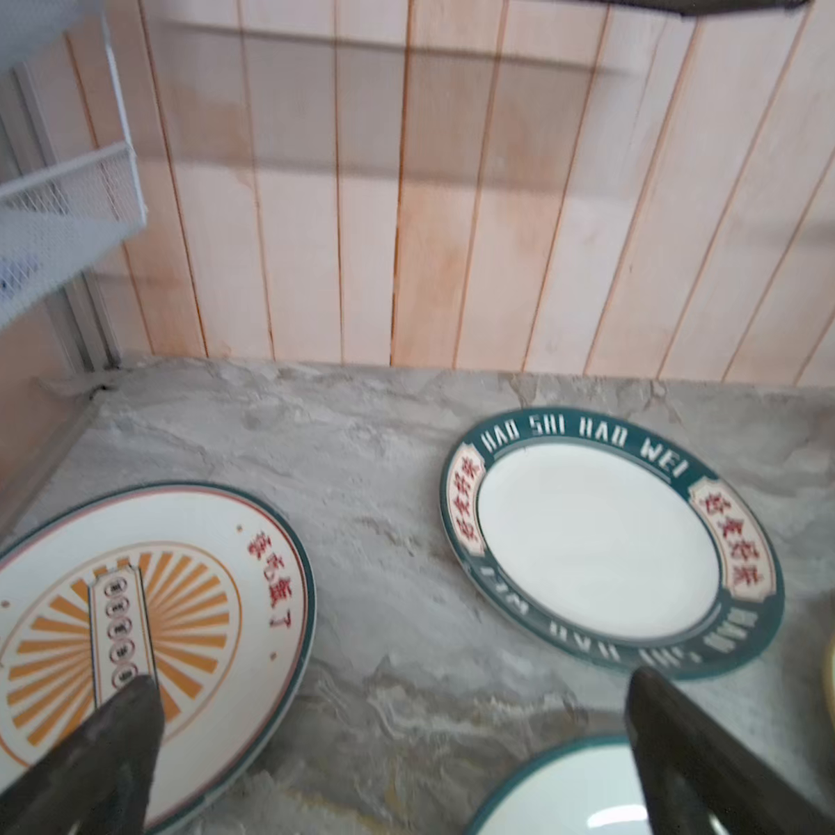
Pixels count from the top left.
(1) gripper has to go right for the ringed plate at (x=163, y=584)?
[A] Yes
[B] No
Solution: [B]
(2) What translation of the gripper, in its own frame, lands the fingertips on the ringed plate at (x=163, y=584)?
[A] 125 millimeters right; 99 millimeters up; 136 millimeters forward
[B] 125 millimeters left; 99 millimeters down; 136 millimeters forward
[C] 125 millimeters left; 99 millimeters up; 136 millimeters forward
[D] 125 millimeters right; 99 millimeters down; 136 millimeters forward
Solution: [B]
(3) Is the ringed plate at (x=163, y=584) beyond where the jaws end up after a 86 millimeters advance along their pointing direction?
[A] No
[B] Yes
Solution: [B]
